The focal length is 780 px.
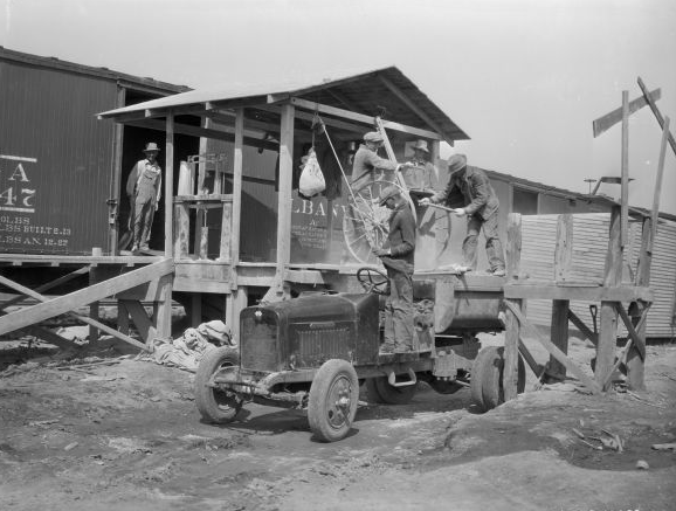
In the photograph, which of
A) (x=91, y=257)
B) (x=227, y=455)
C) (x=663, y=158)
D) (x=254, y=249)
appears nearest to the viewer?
(x=227, y=455)

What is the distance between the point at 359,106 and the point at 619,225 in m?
6.41

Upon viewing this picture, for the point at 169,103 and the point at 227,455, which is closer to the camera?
the point at 227,455

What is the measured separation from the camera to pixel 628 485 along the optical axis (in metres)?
5.67

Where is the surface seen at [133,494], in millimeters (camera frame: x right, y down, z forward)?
(-1557, 1820, 5933)

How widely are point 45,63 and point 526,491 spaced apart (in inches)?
439

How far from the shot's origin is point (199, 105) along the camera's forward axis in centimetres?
1228

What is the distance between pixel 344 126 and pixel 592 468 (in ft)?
27.2

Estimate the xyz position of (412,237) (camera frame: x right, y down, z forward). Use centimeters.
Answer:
(83, -20, 871)

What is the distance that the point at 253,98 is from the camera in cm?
1156

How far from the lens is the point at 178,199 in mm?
12974

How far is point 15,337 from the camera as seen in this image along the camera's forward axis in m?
13.1

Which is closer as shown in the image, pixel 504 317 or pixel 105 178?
pixel 504 317

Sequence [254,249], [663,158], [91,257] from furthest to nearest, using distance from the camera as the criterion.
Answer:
[254,249] → [91,257] → [663,158]

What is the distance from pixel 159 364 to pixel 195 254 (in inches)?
111

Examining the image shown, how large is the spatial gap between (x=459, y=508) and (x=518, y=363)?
4410 mm

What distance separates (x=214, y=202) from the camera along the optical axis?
41.2ft

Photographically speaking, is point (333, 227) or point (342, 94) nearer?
point (342, 94)

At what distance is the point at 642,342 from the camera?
878cm

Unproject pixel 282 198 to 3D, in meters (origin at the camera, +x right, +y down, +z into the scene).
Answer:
(-0.82, -0.84, 11.41)

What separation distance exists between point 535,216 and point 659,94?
1154 cm

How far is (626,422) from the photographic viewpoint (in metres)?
7.48

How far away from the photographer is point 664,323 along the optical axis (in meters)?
19.4
